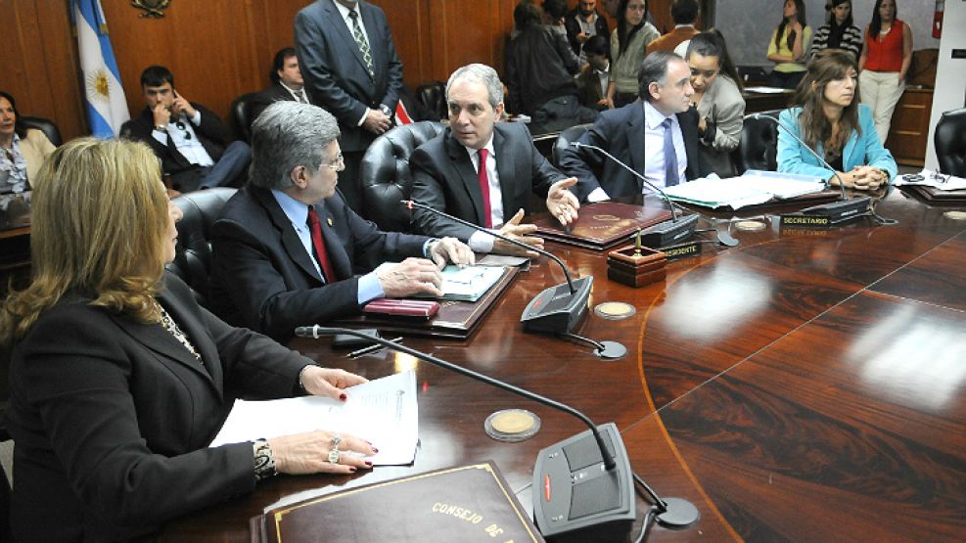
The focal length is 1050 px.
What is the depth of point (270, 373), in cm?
207.0
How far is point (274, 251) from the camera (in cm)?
246.6
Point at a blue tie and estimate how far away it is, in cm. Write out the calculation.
Position in the image: (669, 156)
Edges: (667, 118), (671, 186)
Size in pixels = sqrt((671 - 667)^2 + (186 - 118)^2) = 68 px
Actual size: about 23.5 cm
Depth = focal length * actual size / size in pixels = 1050 * 23.5 / 68 = 362.9 cm
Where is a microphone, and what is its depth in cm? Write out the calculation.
Position in the image: (548, 301)
Edges: (403, 200), (579, 319)
Size in pixels = sqrt((579 - 403)^2 + (319 - 200)^2) = 212 px
Actual size: about 45.0 cm
Depth = focal length * actual size / size in pixels = 1050 * 45.0 / 212 = 222.9 cm
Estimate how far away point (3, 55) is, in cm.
507.9
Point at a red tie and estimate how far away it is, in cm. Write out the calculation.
Position in the image: (484, 189)
Edges: (482, 149), (488, 227)
Size in pixels = sqrt((488 - 482)^2 + (227 - 149)^2) = 78 px
Actual size: about 24.3 cm
Depth = focal length * actual size / size in pixels = 1050 * 24.3 / 78 = 327.1 cm
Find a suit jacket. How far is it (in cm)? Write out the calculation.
Position in the image: (285, 264)
Edges: (212, 272), (422, 248)
Size in pixels = sqrt((422 - 212)^2 + (272 - 248)^2) = 211 px
Actual size: about 49.3 cm
Depth = focal length * actual size / size in pixels = 1050 * 49.3 / 211 = 245.3 cm
